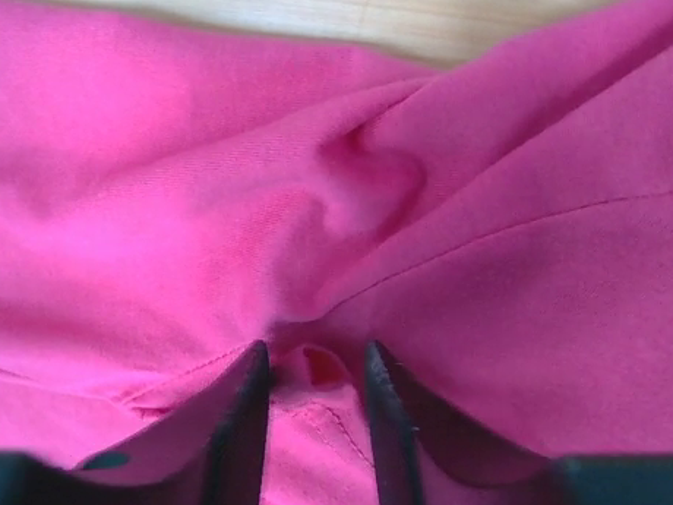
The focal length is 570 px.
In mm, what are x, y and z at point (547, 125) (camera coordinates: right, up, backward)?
(45, 27, -122)

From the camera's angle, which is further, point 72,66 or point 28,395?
point 28,395

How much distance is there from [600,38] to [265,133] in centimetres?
7.3

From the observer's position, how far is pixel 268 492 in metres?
0.170

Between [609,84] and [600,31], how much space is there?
0.010 m

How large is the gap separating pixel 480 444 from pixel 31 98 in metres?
0.141

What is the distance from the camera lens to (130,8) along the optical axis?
0.139m

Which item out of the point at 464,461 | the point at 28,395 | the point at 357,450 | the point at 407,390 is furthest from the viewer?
the point at 28,395

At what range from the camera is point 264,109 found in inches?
5.40

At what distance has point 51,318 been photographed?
17.5cm

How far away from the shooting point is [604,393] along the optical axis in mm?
136

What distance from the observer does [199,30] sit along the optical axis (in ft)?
0.448

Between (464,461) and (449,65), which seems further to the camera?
(449,65)

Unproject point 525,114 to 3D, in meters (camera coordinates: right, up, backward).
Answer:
(0.040, 0.029, -0.122)

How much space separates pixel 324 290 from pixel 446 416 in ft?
0.198

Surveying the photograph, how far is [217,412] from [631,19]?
0.107 metres

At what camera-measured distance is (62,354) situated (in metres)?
0.173

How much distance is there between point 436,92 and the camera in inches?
4.83

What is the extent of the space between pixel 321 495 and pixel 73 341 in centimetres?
9.0

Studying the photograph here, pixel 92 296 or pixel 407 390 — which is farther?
pixel 92 296

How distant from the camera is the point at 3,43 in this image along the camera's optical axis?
5.78 inches

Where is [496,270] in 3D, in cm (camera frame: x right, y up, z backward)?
(3.7, -0.4, -13.3)

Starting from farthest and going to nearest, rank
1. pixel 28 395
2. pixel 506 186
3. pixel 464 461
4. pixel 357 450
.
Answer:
pixel 28 395 → pixel 357 450 → pixel 506 186 → pixel 464 461
